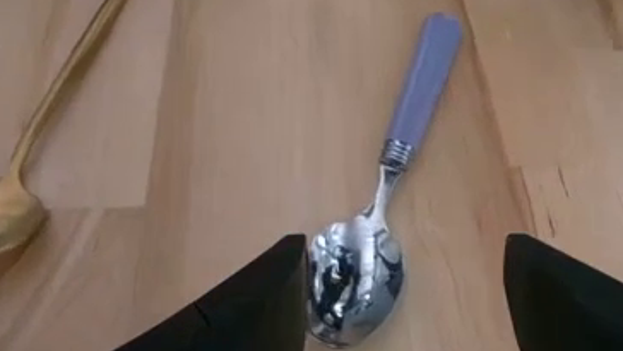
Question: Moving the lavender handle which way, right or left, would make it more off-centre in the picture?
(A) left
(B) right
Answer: B

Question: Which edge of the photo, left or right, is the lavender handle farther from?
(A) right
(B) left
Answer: B

